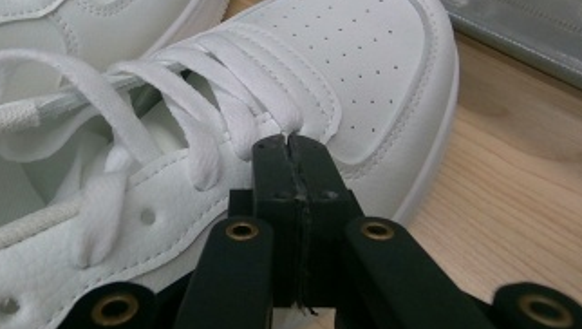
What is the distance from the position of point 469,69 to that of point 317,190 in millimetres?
150

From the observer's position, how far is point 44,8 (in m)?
0.141

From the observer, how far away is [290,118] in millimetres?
116

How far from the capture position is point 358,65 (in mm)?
142

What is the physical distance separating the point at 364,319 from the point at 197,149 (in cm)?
5.6

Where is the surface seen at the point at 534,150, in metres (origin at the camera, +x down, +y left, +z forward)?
(-0.006, -0.103, 0.178)

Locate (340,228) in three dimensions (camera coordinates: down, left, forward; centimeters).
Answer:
(1.2, -0.9, 7.9)

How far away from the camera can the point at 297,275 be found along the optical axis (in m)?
0.080

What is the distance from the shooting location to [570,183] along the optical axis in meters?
0.171

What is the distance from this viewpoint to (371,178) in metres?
0.125

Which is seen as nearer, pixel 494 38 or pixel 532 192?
pixel 532 192

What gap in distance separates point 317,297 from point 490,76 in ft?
0.526

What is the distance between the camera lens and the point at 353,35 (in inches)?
6.05

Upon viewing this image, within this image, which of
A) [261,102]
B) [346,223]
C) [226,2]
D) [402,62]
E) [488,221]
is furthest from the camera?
[226,2]

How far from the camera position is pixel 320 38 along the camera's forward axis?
0.152 metres

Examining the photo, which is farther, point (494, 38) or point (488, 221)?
point (494, 38)

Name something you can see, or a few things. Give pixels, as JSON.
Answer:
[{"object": "laces", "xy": [170, 102]}]

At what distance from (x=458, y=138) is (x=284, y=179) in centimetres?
12.4
